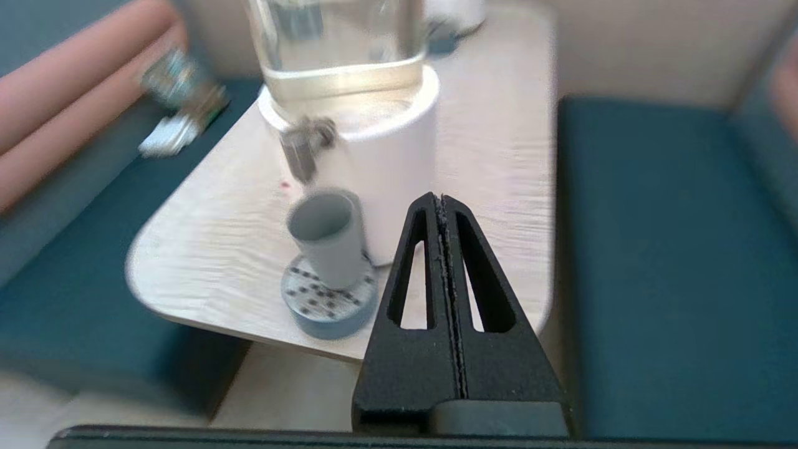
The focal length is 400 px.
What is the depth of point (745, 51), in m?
1.172
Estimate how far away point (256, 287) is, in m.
0.573
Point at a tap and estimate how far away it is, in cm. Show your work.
Location: (304, 146)
Opposite edges: (289, 167), (319, 119)
Apparent size = √((319 − 289)² + (167 − 119)²) = 57 px
Actual size ≈ 5.7 cm
Depth = focal length × actual size ÷ apparent size = 400 × 5.7 ÷ 57 = 40.0 cm
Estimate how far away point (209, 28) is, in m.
1.496
